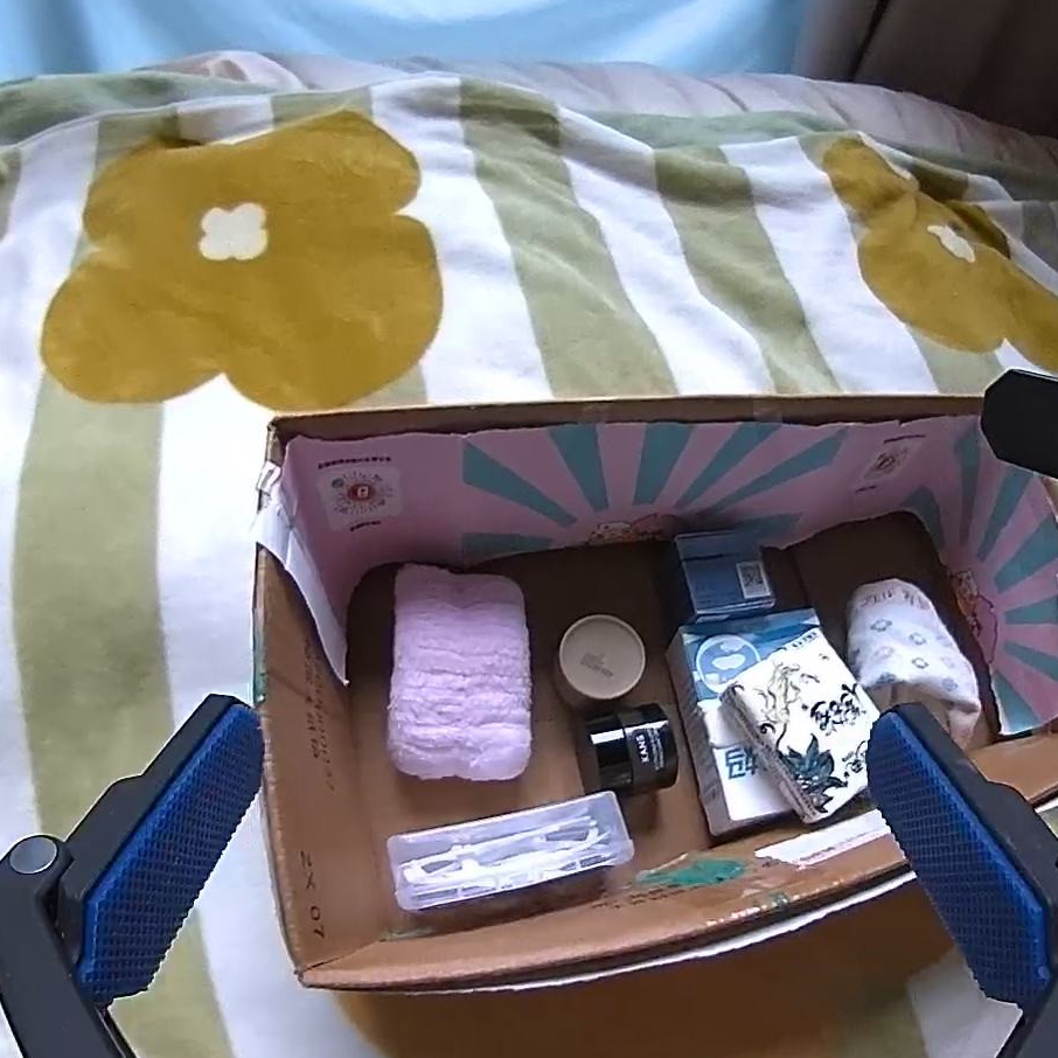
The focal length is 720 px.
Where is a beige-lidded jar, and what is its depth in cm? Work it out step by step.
Location: (603, 656)
Endpoints: (557, 657), (646, 657)
Apparent size = 646 - 557 = 89 px
True size ≈ 3.6 cm
Depth = focal length * true size / apparent size = 720 * 3.6 / 89 = 29.1 cm
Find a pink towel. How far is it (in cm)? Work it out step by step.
Location: (454, 673)
Endpoints: (457, 778), (466, 574)
Apparent size = sqrt((466 - 457)^2 + (778 - 574)^2) = 204 px
True size ≈ 7.9 cm
Depth = focal length * true size / apparent size = 720 * 7.9 / 204 = 27.9 cm
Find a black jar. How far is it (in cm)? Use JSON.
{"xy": [631, 745], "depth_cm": 25.3}
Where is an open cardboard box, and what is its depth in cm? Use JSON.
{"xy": [310, 836], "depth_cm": 18.0}
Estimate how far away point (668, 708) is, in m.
0.298
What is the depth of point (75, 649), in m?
0.251
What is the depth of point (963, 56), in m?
0.686
